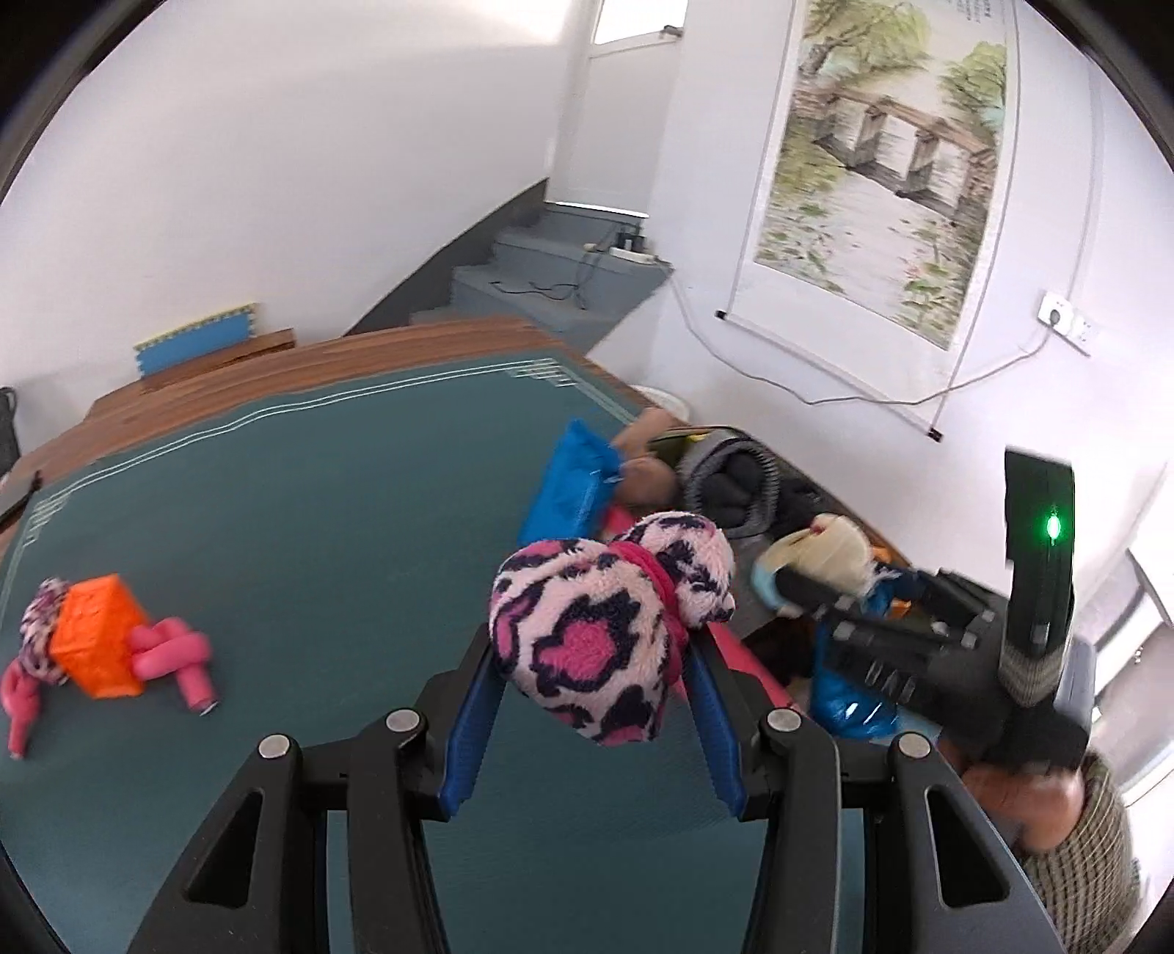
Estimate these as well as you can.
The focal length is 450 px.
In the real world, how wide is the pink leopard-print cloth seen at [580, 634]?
4.5 centimetres.
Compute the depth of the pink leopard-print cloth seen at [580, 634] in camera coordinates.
9.1 centimetres.
